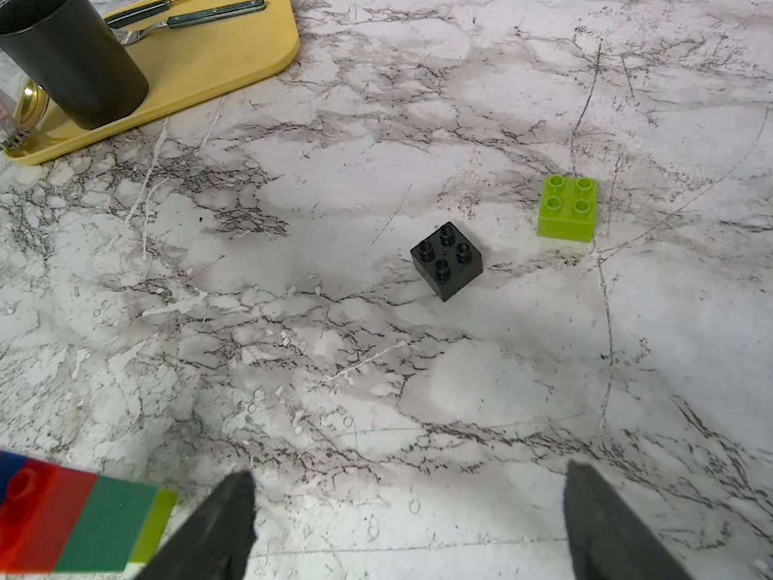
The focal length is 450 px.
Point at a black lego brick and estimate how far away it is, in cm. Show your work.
Location: (445, 256)
Edge pixels: (429, 236), (466, 283)
Size in pixels = √((466 − 429)² + (283 − 236)²) = 60 px
Real size ≈ 3.6 cm
Depth = focal length × real size / size in pixels = 450 × 3.6 / 60 = 27.0 cm
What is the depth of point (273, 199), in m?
0.349
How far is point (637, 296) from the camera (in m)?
0.254
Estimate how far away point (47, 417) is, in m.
0.286
